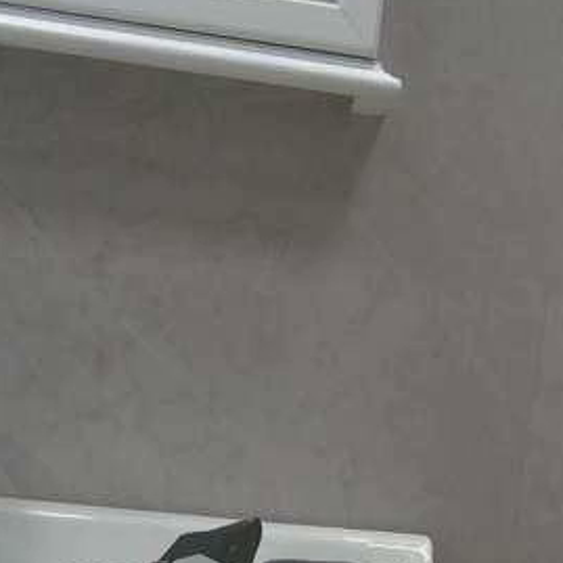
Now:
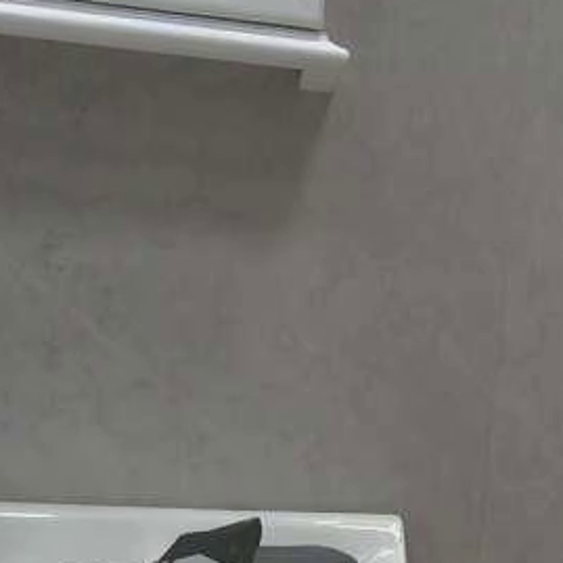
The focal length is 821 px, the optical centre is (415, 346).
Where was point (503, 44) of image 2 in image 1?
[556, 74]
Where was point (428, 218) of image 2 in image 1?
[472, 244]
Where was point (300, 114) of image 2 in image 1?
[351, 137]
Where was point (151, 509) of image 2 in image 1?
[186, 516]
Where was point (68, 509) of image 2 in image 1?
[107, 512]
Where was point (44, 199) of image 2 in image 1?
[100, 211]
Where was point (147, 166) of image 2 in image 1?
[200, 182]
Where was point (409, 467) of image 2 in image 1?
[441, 489]
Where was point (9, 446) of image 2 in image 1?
[54, 448]
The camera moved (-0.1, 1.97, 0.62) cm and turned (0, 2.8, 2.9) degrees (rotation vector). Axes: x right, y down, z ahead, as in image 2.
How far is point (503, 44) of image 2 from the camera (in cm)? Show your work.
Same point in image 1: (556, 74)
Lens distortion: small
With the camera's turn undone = (556, 74) rotated by (0, -2.8, -2.9) degrees = (501, 70)
Parallax in y = 70 - 44 = 26 px
Pixels from centre = 70 - 346 = -276 px
Depth = (focal length * move down - pixels from centre * move ahead) / parallax = (821 * 1.97 - (-276) * 0.62) / 26 = (1617.37 - (-171.12)) / 26 = 1788.49 / 26 = 68.8 cm
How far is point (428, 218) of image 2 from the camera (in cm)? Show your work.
Same point in image 1: (472, 244)
Lens distortion: small
With the camera's turn undone = (472, 244) rotated by (0, -2.8, -2.9) degrees = (427, 242)
Parallax in y = 242 - 218 = 24 px
Pixels from centre = 242 - 346 = -104 px
Depth = (focal length * move down - pixels from centre * move ahead) / parallax = (821 * 1.97 - (-104) * 0.62) / 24 = (1617.37 - (-64.48)) / 24 = 1681.85 / 24 = 70.1 cm
